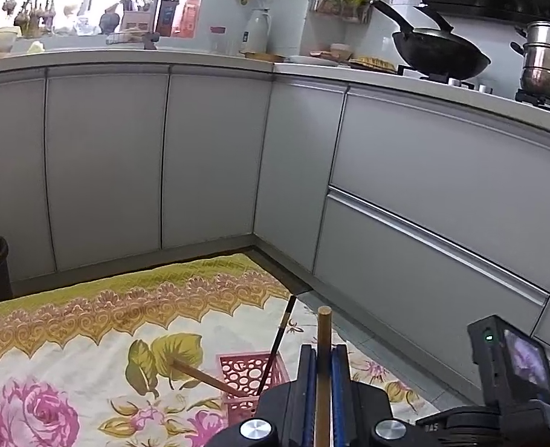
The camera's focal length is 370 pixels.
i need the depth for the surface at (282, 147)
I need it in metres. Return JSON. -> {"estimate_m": 1.322}
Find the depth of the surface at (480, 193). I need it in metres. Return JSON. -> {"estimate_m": 0.752}
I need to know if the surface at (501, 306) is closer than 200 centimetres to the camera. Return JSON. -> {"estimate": true}
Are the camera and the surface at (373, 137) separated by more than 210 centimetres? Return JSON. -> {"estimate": false}
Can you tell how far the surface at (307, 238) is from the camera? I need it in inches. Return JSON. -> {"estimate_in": 50.3}
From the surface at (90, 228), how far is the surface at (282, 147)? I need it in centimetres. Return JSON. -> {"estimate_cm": 71.7}
